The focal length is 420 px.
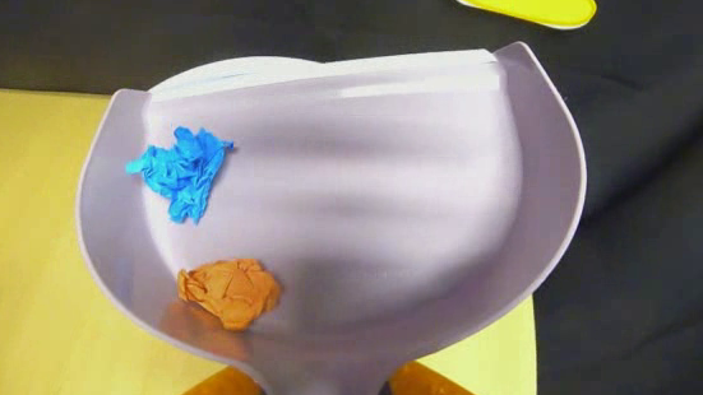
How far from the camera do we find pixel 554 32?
36.7 centimetres

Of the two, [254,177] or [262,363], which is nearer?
[262,363]

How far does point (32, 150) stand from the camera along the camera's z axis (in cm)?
52.5

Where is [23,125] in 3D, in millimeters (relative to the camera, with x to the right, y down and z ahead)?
(-591, -141, 555)

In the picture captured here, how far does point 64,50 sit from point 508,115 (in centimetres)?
57.1

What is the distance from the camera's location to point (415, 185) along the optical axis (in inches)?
6.77

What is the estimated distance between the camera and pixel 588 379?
2.051 ft

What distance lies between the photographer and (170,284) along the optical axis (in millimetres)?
158

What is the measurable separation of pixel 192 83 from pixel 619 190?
2.392 ft

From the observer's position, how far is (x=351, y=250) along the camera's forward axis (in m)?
0.17

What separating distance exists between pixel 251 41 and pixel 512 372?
523 mm

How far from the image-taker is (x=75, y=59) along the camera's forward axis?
0.46m

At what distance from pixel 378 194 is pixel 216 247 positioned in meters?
0.07

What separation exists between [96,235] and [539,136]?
18.4 centimetres

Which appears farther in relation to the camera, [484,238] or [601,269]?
[601,269]

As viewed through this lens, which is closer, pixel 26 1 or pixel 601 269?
pixel 26 1

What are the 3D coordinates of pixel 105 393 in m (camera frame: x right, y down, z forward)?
(-0.264, 0.252, 0.343)

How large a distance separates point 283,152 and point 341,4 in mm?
272

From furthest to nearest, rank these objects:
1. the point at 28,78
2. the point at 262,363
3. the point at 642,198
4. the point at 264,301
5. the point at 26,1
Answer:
the point at 642,198, the point at 28,78, the point at 26,1, the point at 264,301, the point at 262,363

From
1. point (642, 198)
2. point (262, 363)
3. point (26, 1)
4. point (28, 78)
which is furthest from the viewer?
point (642, 198)

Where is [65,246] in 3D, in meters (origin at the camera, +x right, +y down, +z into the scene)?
(-0.374, 0.080, 0.441)

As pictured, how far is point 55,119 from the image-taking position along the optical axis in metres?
0.57

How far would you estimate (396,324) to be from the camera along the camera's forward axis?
0.15m
